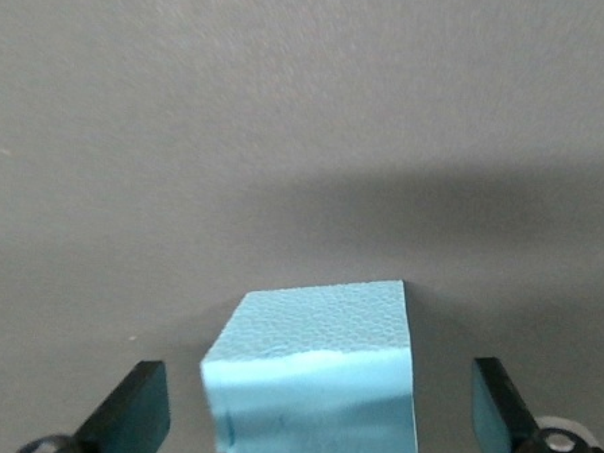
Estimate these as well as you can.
Of the blue block at column 316, row 407 and the spot at column 237, row 304, the one farther from the camera is the spot at column 237, row 304.
The estimated depth of the spot at column 105, row 293 from the camera is 20.6 centimetres.
The spot at column 298, row 201 has a depth from the camera of 18.9 centimetres.
From the spot at column 321, row 217 to the blue block at column 316, row 407 it is 7.3 centimetres.
The distance from the camera to the spot at column 321, row 217 is 18.9 centimetres.
The photo places the spot at column 477, row 135 at a depth of 17.6 centimetres.
